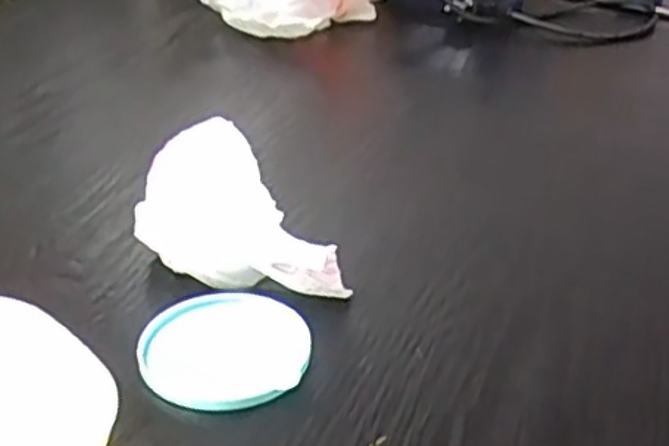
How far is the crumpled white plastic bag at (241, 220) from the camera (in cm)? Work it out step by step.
Opposite edges: (202, 121), (348, 299)
Physical span ≈ 12.7 cm
Span in pixels = √((348 - 202)² + (299 - 121)²) = 230 px
Focal length ≈ 840 px
Depth = focal length × physical span / span in pixels = 840 × 12.7 / 230 = 46.4 cm
